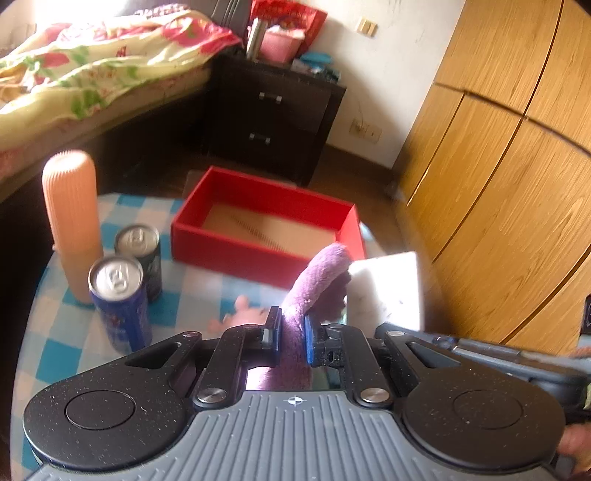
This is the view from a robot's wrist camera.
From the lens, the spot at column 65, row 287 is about 27.7 cm away.
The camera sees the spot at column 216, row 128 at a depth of 109.3 cm.
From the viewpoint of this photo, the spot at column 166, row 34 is 73.8 cm away.
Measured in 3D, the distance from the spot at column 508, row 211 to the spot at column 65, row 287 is 91.0 cm.
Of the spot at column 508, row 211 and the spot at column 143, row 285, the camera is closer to the spot at column 143, row 285.
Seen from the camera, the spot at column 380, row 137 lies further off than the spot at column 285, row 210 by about 87.9 cm.
